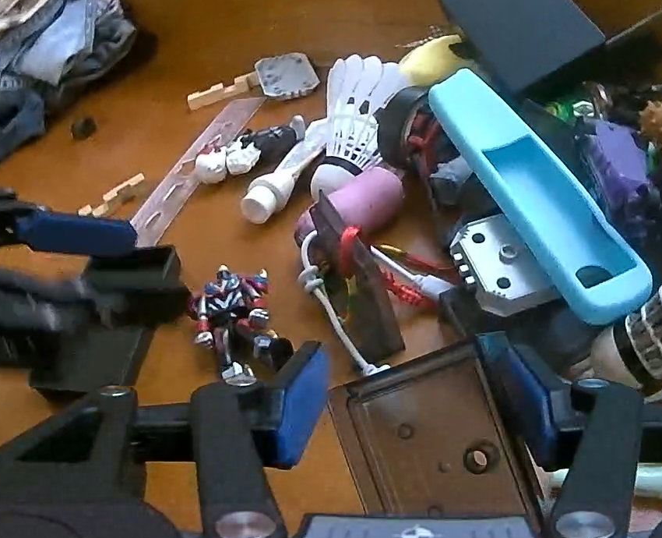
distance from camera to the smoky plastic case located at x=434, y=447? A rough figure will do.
129 mm.
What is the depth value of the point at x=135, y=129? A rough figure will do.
486 mm.
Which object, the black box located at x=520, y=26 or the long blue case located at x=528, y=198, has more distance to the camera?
The black box.
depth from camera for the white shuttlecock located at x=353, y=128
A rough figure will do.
315 mm.
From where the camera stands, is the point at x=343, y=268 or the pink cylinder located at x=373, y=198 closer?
The point at x=343, y=268.
